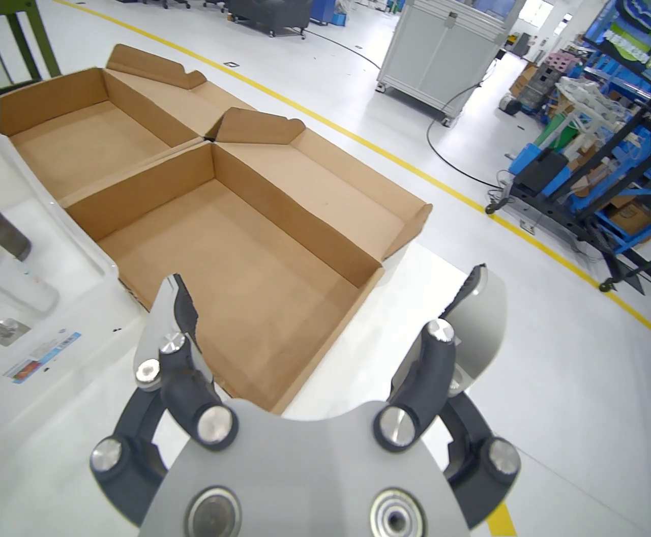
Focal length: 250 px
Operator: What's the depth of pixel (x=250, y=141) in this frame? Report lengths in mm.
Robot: approx. 432 millimeters
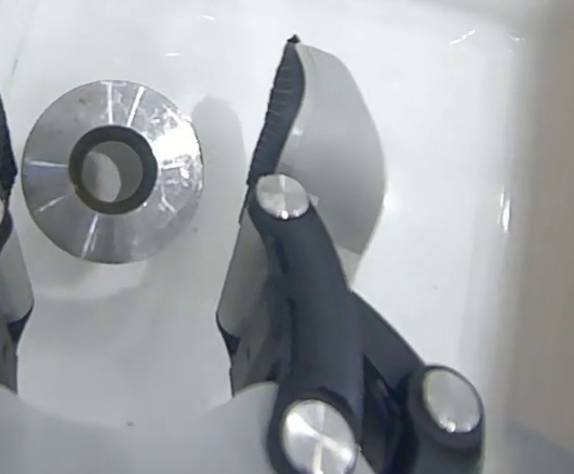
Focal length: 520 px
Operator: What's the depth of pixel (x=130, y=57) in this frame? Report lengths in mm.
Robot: approx. 148 millimeters
